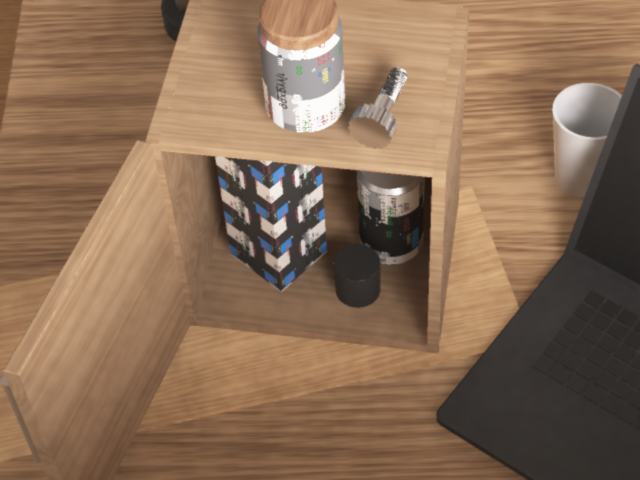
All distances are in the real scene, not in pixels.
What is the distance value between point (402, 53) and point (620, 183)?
281 mm

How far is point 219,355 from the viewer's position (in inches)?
55.47

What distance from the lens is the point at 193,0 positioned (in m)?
1.308

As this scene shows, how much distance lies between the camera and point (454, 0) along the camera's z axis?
1702 millimetres

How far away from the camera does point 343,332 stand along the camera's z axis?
1.405 meters

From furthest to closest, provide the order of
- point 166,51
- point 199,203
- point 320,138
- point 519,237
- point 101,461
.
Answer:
point 166,51 → point 519,237 → point 199,203 → point 101,461 → point 320,138

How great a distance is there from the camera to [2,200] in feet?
5.070

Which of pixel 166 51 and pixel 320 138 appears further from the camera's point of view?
pixel 166 51

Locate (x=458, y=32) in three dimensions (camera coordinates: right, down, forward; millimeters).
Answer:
(124, -186, 1268)

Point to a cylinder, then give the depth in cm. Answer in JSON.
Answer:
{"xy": [357, 275], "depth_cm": 138.9}

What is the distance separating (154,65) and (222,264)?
317 millimetres

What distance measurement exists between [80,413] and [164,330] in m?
0.172

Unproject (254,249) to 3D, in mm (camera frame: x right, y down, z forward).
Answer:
(-66, 10, 1417)

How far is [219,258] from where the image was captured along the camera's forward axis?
1.467 m

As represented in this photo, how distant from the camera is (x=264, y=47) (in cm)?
113.7

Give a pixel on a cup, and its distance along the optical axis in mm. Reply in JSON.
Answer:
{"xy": [582, 119], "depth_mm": 1501}

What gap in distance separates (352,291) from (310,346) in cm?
7.0

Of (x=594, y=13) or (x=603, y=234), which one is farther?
(x=594, y=13)

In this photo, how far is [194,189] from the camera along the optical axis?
1359mm
